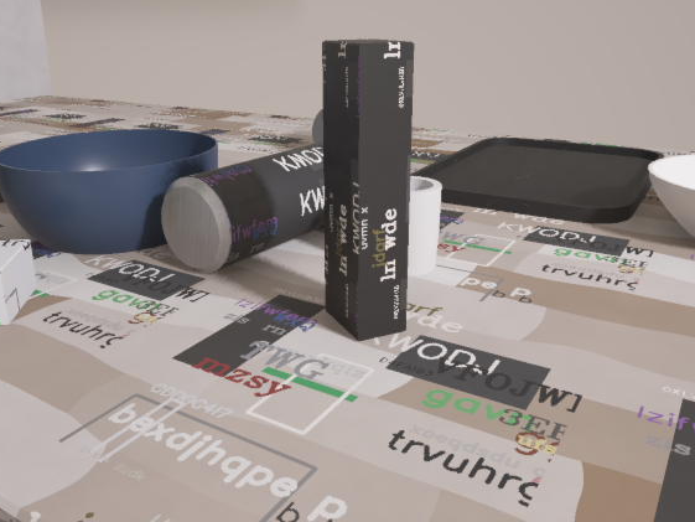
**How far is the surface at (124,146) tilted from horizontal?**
86°

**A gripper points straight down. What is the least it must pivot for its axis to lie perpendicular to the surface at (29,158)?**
87°

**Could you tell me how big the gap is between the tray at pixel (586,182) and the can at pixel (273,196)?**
0.07 metres

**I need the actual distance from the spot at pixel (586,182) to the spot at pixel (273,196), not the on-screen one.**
0.29 metres

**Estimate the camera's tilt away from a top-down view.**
69°

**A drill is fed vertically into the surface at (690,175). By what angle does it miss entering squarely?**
59°

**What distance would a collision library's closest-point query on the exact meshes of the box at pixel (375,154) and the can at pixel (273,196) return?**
0.06 metres

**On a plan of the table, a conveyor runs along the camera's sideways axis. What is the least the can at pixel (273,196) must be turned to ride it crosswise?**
35°

